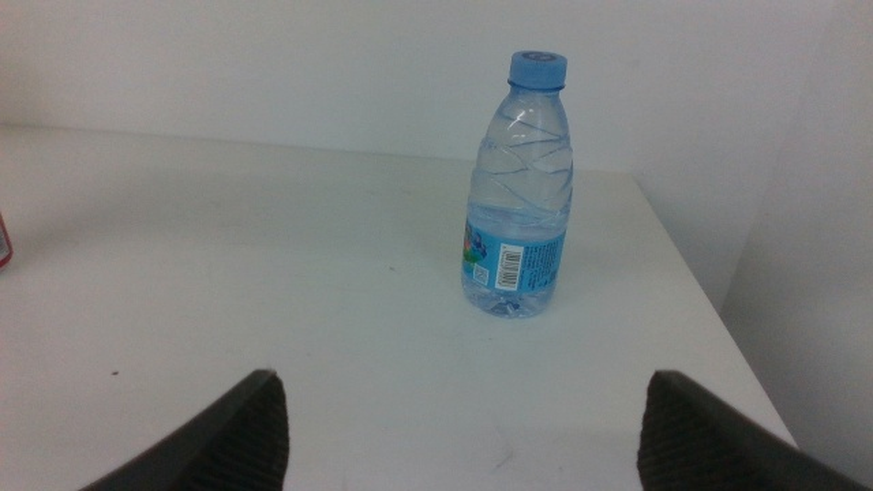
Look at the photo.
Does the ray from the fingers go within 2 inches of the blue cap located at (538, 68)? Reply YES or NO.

NO

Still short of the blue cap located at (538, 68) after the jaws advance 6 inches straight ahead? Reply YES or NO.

YES

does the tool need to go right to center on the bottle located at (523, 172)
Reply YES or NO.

YES

